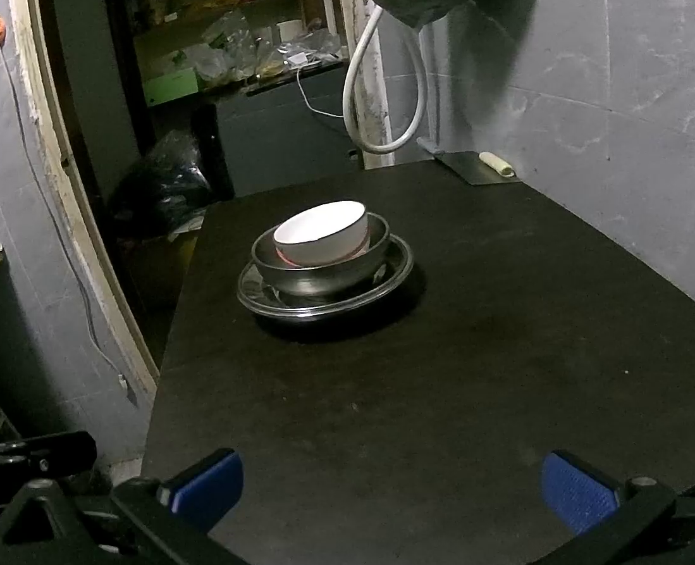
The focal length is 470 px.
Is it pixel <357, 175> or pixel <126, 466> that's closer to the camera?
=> pixel <357, 175>
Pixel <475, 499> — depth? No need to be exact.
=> 9 in
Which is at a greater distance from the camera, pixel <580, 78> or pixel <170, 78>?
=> pixel <170, 78>
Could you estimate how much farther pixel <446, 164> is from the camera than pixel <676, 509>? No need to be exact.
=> 27 in
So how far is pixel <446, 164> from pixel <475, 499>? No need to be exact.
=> 24 in
